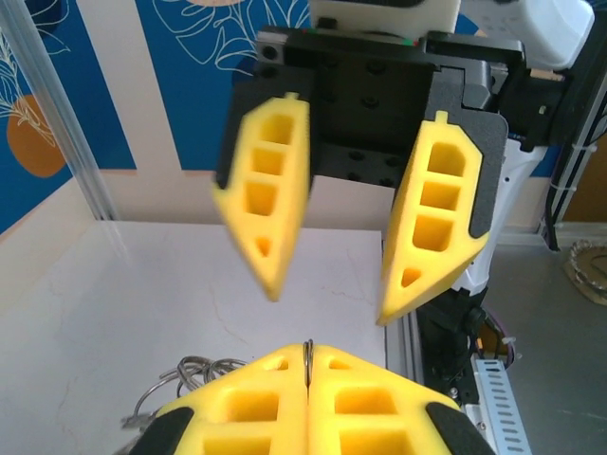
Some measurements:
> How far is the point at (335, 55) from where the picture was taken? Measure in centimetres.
Approximately 13.0 centimeters
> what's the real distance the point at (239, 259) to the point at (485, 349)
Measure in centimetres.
Approximately 47.9 centimeters
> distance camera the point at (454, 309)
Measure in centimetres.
Approximately 47.7 centimeters
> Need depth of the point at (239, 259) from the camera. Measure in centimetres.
Approximately 77.9 centimeters
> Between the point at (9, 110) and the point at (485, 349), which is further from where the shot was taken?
The point at (9, 110)
